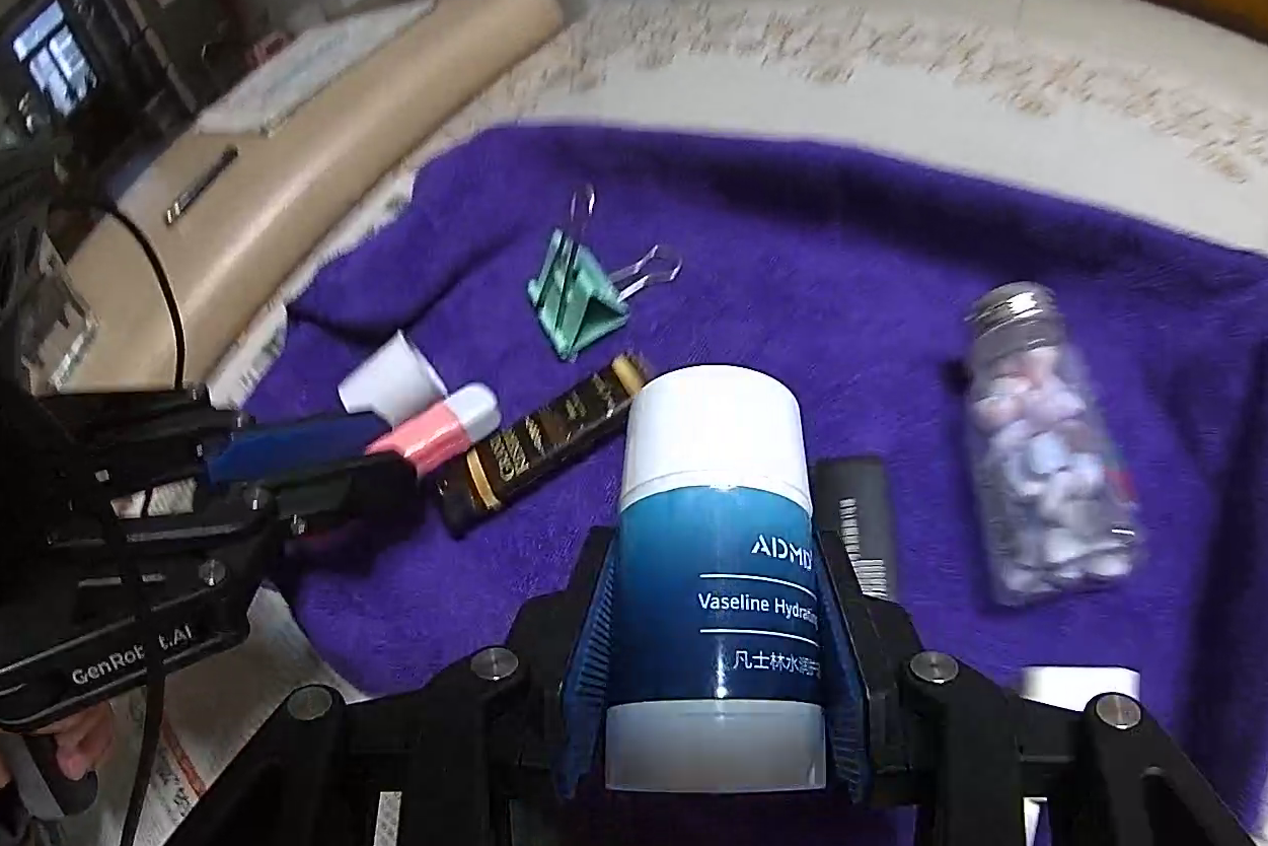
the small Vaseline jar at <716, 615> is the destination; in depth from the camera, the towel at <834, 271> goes closer
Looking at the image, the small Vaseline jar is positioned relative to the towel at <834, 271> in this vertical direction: down.
